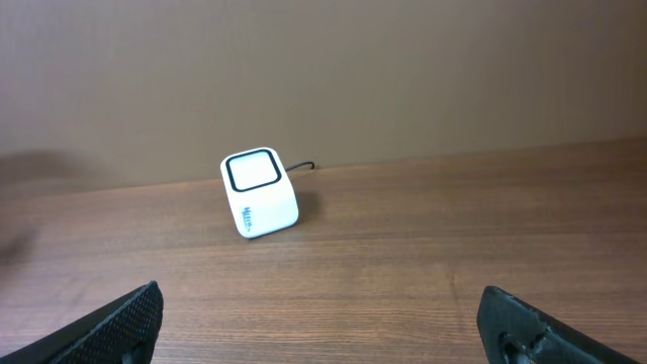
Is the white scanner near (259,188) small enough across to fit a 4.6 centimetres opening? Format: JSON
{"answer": false}
